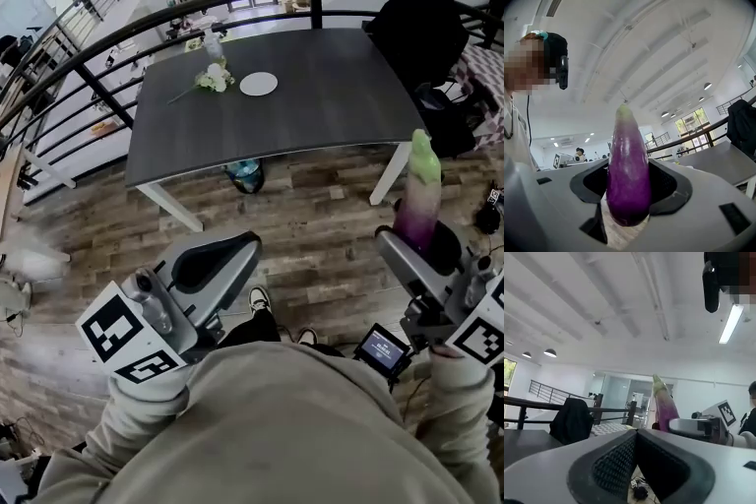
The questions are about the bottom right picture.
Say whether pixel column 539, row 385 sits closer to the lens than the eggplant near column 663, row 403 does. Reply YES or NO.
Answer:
NO
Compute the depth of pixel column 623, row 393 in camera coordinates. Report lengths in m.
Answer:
5.78
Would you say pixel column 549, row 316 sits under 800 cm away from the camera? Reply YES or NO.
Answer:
YES
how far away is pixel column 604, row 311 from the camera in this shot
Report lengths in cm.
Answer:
341
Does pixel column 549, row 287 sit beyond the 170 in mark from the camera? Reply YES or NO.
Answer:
NO
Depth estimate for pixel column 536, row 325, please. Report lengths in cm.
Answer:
426
